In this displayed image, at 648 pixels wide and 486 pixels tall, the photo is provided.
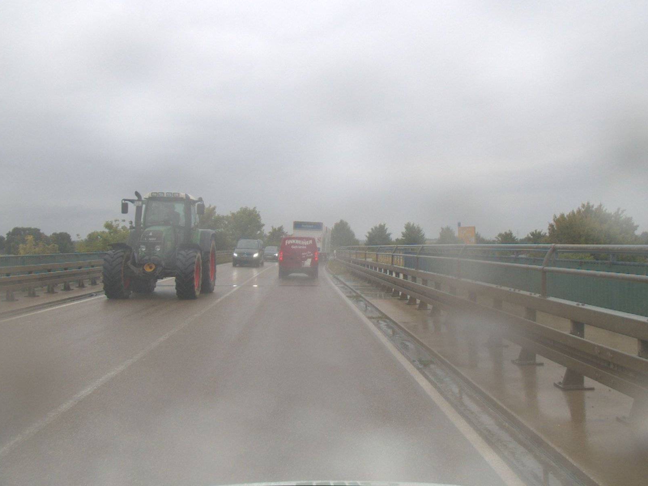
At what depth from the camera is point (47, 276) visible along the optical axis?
17.7 metres

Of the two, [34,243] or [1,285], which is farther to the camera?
[34,243]

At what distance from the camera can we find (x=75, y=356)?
8476 millimetres

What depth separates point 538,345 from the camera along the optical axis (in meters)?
6.92

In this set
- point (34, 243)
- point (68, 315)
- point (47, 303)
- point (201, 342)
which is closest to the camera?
point (201, 342)

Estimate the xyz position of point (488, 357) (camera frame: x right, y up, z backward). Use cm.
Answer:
(207, -137, -827)

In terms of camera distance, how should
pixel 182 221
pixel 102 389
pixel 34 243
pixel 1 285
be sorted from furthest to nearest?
1. pixel 34 243
2. pixel 182 221
3. pixel 1 285
4. pixel 102 389

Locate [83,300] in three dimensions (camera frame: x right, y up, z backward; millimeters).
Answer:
(-6290, -1427, -16978)

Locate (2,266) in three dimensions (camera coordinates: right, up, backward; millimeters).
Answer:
(-8599, -594, -17343)

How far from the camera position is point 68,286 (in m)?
20.0

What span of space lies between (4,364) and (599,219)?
71841 millimetres

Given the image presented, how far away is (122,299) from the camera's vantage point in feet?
57.1

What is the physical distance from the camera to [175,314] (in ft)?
43.8

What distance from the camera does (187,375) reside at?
7444 millimetres

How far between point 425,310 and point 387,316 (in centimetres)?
83

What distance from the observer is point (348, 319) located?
1316 centimetres

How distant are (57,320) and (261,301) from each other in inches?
224

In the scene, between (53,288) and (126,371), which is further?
(53,288)

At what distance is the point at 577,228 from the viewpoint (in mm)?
62799

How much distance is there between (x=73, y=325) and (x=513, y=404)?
332 inches

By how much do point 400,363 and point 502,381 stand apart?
1.59m

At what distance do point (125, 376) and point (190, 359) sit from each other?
124 centimetres

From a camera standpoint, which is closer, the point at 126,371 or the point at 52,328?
the point at 126,371
